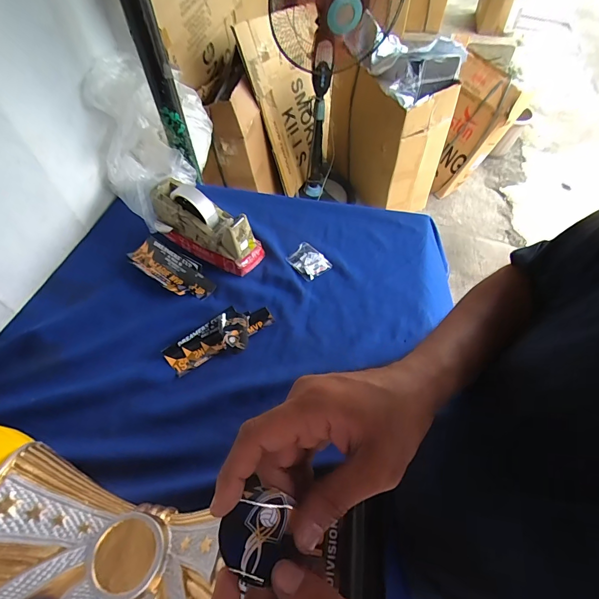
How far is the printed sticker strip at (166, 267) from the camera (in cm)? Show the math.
Edges: (140, 246), (209, 295)
Real size ≈ 16.2 cm
Size in the image = √((209 − 140)² + (295 − 246)²) = 85 px
Focal length ≈ 350 px
Distance from the camera = focal length × real size ÷ size in the image = 350 × 16.2 ÷ 85 = 66.7 cm
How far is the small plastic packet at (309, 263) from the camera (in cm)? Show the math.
Edges: (300, 243), (329, 270)
Real size ≈ 7.5 cm
Size in the image = √((329 − 300)² + (270 − 243)²) = 40 px
Distance from the camera = focal length × real size ÷ size in the image = 350 × 7.5 ÷ 40 = 65.6 cm
